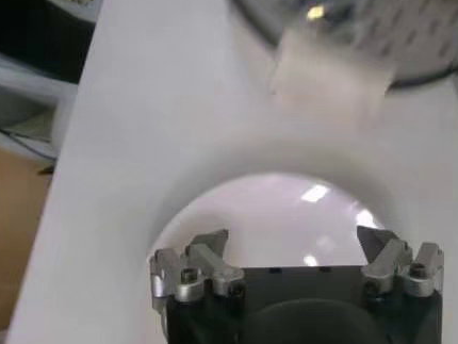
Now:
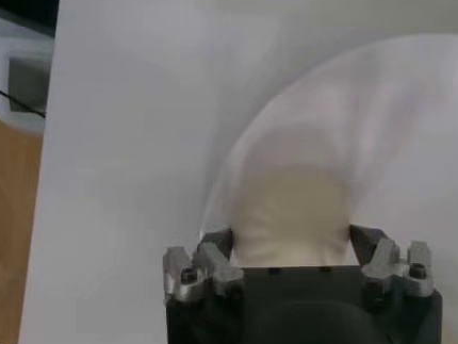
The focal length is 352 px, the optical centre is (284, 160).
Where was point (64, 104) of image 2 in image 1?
[63, 182]
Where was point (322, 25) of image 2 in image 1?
[233, 153]
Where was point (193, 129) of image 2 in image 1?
[145, 207]
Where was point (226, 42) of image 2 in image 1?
[173, 155]
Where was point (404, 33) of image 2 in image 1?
[281, 164]
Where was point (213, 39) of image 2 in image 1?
[165, 153]
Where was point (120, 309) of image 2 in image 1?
[82, 316]
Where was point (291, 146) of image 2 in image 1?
[202, 227]
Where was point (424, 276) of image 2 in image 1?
on the gripper
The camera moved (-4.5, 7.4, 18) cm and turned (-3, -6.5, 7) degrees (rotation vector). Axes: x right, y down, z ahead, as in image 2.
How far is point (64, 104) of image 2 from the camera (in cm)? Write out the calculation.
In image 1: (63, 182)
Lens distortion: small
Corrected for the turn = (63, 182) rotated by (3, 6.5, -7) degrees = (119, 186)
Shift in y = 186 − 104 = 82 px
Pixels from centre = 186 − 160 = 26 px
Depth = (focal length × move down − pixels from centre × move ahead) ÷ shift = (352 × 7.4 − 26 × 18) ÷ 82 = (2604.8 − 468) ÷ 82 = 2136.8 ÷ 82 = 26.1 cm
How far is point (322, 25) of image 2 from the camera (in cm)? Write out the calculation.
In image 1: (233, 153)
Lens distortion: small
Corrected for the turn = (233, 153) rotated by (3, 6.5, -7) degrees = (272, 139)
Shift in y = 139 − 25 = 114 px
Pixels from centre = 139 − 160 = -21 px
Depth = (focal length × move down − pixels from centre × move ahead) ÷ shift = (352 × 7.4 − (-21) × 18) ÷ 114 = (2604.8 − (-378)) ÷ 114 = 2982.8 ÷ 114 = 26.2 cm
